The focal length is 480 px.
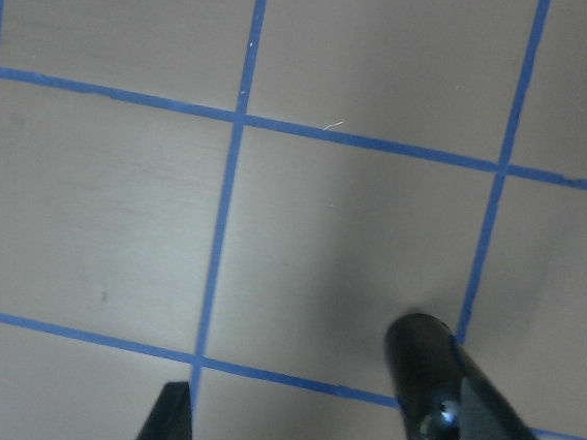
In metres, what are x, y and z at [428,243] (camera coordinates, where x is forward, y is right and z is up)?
(0.444, 0.125, -0.022)

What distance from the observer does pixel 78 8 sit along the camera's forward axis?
43.7 centimetres

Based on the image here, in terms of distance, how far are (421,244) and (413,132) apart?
4.04 inches

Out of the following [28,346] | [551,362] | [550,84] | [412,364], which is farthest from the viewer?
[28,346]

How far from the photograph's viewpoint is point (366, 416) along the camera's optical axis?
46.8cm

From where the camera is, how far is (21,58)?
0.45 meters

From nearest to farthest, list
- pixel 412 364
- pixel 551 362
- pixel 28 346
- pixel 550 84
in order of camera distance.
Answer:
1. pixel 412 364
2. pixel 550 84
3. pixel 551 362
4. pixel 28 346

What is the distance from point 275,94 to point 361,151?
3.70 inches

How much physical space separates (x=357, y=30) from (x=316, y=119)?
85 mm

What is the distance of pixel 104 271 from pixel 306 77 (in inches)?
10.52

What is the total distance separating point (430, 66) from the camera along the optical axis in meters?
0.43

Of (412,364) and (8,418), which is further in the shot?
(8,418)

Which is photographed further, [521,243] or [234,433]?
[234,433]

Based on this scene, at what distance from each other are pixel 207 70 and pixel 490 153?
0.876 feet

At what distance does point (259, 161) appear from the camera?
1.457 feet

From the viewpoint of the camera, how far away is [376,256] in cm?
44.9

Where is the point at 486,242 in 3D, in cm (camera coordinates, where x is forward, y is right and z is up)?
(44.1, 17.7, -2.0)

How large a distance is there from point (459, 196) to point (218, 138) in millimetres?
227

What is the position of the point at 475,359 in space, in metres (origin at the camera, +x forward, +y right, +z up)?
(0.454, 0.173, -0.133)

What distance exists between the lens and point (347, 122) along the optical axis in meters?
0.44

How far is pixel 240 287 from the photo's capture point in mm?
459

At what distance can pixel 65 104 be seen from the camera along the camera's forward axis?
1.471ft
